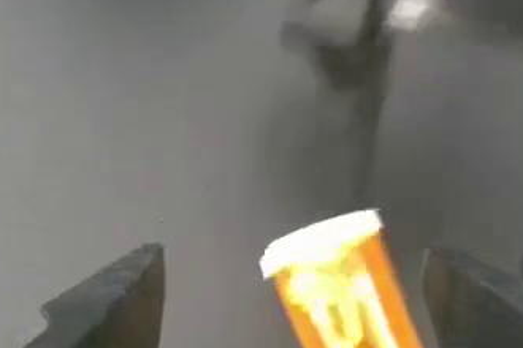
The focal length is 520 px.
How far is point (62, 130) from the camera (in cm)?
25.3
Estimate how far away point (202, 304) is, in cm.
22.0
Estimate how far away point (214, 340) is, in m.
0.214
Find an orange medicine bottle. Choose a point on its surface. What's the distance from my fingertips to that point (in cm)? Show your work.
Where the fingertips would meet: at (291, 273), depth ≈ 11.0 cm
Orange medicine bottle: at (325, 263), depth ≈ 18.1 cm
Ahead = object depth − fingertip depth = 18.1 − 11.0 = 7.1 cm
Right of the fingertips ≈ 1.9 cm
Down from the fingertips ≈ 0.9 cm
Distance = √(ahead² + right² + down²) = √(7.1² + 1.9² + 0.9²) = 7.4 cm
